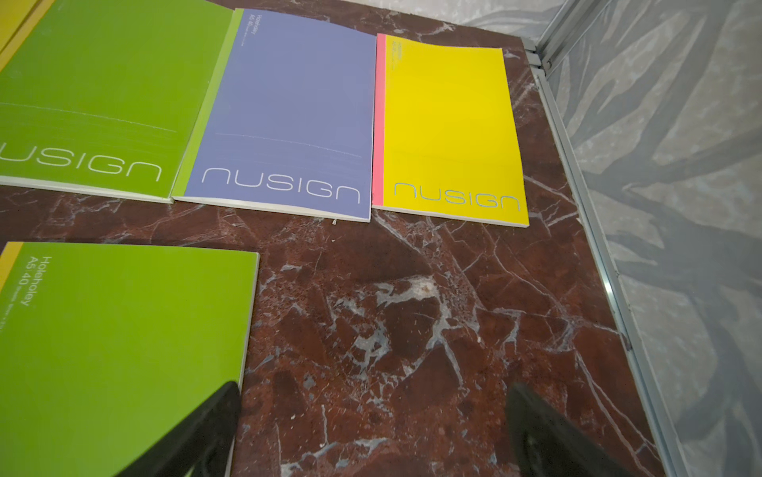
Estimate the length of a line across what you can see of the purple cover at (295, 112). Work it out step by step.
Actual size ≈ 13.8 cm
Edge pixels: (214, 102), (372, 123)
Apparent size = √((372 − 214)² + (123 − 102)²) = 159 px
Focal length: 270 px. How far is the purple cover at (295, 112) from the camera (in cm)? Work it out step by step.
Depth = focal length × actual size ÷ apparent size = 270 × 13.8 ÷ 159 = 23.4 cm
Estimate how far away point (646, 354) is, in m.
0.28
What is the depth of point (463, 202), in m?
0.24
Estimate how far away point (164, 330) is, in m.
0.17
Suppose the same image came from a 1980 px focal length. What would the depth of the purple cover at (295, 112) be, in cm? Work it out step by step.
Depth = focal length × actual size ÷ apparent size = 1980 × 13.8 ÷ 159 = 171.8 cm
